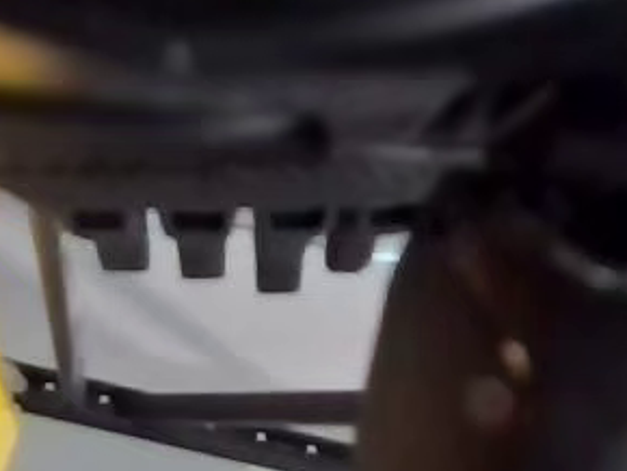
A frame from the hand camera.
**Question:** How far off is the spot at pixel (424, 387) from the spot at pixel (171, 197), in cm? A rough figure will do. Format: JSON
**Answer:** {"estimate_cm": 3}

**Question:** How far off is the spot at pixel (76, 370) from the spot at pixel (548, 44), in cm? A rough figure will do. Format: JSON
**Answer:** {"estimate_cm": 58}

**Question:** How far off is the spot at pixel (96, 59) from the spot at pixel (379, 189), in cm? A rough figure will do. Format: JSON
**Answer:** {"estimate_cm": 3}

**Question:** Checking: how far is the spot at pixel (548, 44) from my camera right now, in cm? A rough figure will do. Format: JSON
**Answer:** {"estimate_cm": 5}

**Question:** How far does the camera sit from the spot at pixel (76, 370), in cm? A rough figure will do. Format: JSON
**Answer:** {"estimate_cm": 57}

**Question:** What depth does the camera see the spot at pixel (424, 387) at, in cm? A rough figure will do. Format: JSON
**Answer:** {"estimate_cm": 6}

